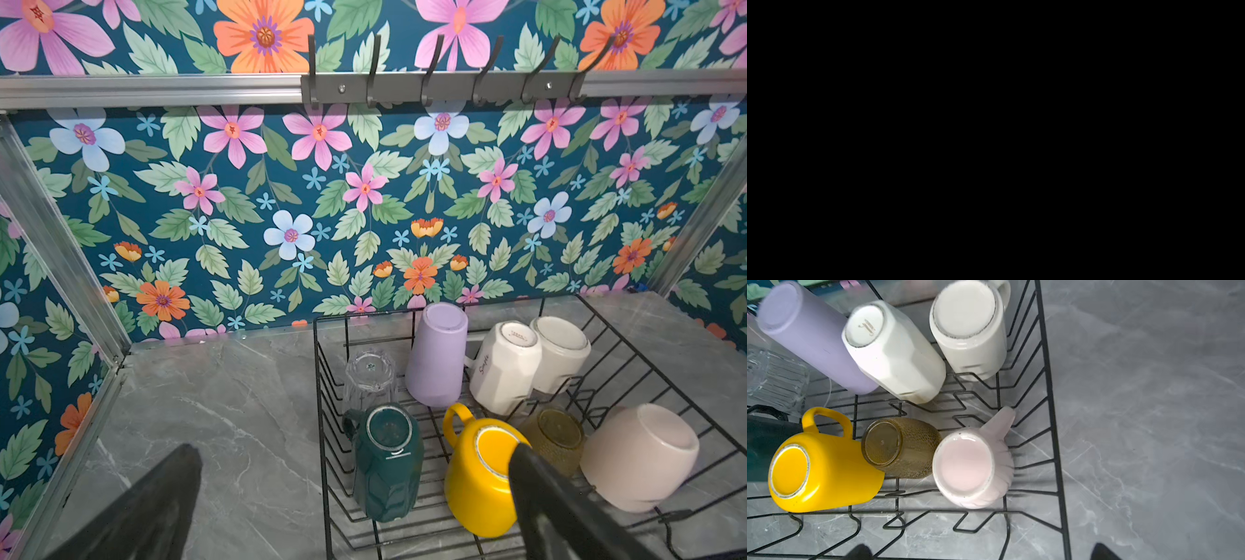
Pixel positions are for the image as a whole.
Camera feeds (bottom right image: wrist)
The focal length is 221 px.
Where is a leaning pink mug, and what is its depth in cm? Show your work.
Location: (969, 470)
Edge pixels: (965, 428), (1001, 498)
Size in the image = sqrt((1001 - 965)^2 + (498 - 428)^2) = 79 px
Real size: about 6.5 cm
Depth = focal length * real size / size in the image = 221 * 6.5 / 79 = 18.2 cm
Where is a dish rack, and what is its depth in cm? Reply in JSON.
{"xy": [1062, 519], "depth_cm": 17.2}
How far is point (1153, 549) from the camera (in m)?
0.25
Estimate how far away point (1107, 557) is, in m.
0.08
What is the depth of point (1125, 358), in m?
0.29
